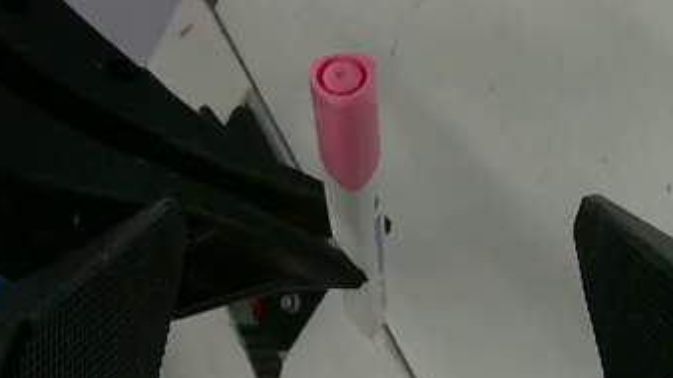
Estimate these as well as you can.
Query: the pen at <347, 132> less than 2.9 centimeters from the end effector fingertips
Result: Yes
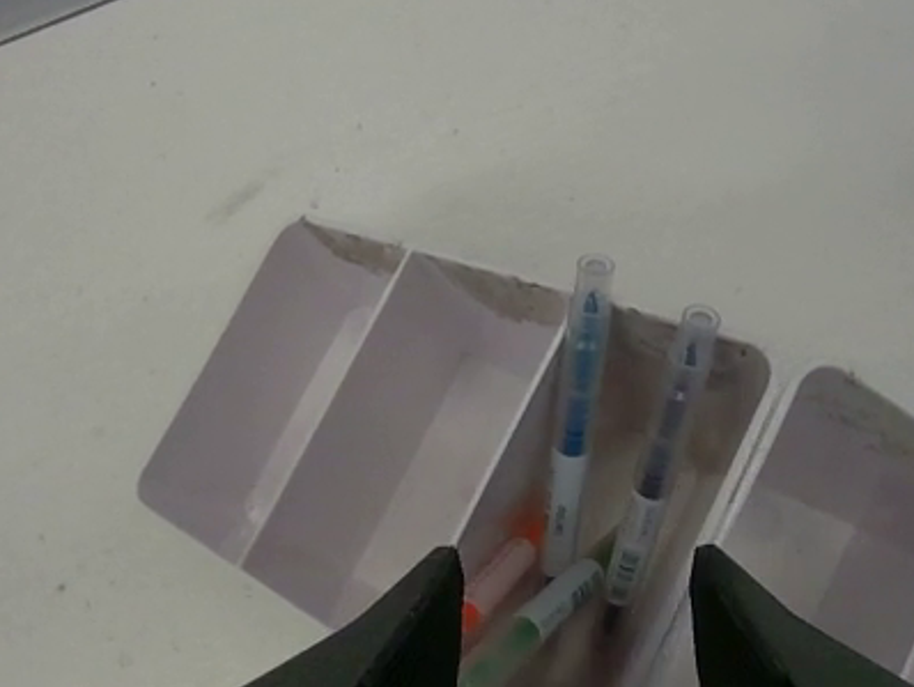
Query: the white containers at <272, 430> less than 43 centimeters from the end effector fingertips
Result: Yes
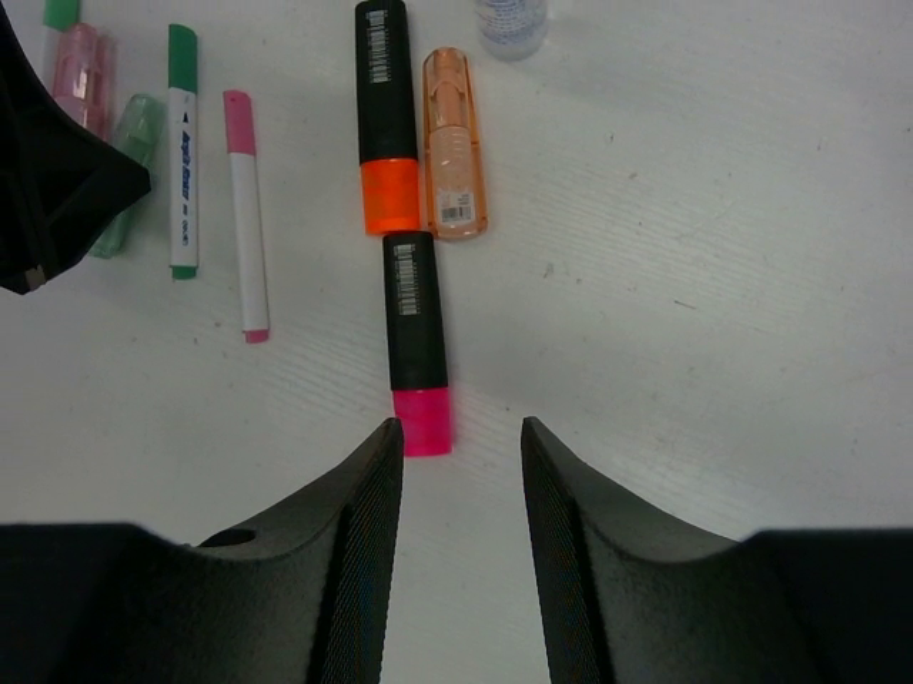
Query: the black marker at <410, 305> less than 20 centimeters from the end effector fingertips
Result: Yes
